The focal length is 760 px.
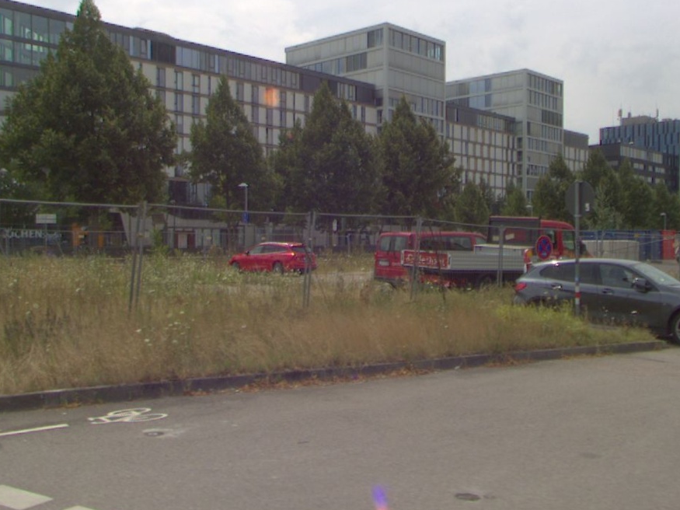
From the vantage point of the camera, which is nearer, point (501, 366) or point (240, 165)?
point (501, 366)

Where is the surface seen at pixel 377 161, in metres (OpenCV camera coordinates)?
(2.68, -6.68, 56.40)

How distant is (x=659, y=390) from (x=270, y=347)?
463 cm

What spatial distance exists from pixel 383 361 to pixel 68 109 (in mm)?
34178

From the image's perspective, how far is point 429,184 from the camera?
62227 millimetres

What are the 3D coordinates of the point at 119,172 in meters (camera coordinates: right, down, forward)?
(-13.53, -4.84, 46.15)

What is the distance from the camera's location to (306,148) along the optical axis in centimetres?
5599

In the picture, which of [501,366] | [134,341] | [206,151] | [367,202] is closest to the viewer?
[134,341]

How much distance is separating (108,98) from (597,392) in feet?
120

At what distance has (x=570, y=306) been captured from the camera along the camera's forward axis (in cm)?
1289

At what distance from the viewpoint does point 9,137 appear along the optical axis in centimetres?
4058

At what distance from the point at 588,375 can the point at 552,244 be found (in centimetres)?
957

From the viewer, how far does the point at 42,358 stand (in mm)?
7659

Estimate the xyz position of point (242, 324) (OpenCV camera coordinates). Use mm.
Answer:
(-1238, 848, 9633)

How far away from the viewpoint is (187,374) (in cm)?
806

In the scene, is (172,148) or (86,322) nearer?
(86,322)

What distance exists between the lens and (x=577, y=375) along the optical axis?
1005cm

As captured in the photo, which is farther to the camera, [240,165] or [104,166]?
[240,165]

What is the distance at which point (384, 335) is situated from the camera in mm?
9903

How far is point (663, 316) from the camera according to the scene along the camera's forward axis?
13.5m

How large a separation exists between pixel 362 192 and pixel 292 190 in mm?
5446

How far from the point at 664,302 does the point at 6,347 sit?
10619 mm

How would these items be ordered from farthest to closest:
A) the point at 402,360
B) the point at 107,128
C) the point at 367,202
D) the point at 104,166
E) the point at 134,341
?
the point at 367,202, the point at 104,166, the point at 107,128, the point at 402,360, the point at 134,341
